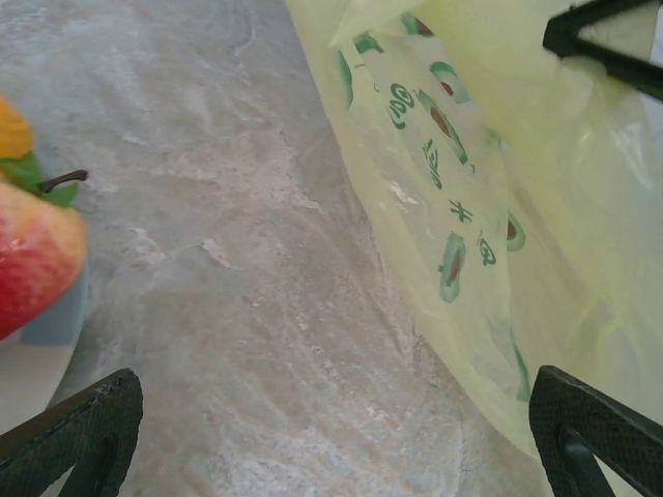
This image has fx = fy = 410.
<question>Ignoring the half of the frame that the red-and-yellow fruit at (31, 259) is in, which half remains to look at, right or left?</question>
<answer>right</answer>
<question>If the pale plate at (36, 362) were pushed directly toward the centre of the photo, which way would it move in the image, right or left?</question>
<answer>right</answer>
<question>Should someone behind the camera, looking the same way, grab the pale plate at (36, 362) with their left or right hand if they want to reach across their body?</question>
<answer>right</answer>
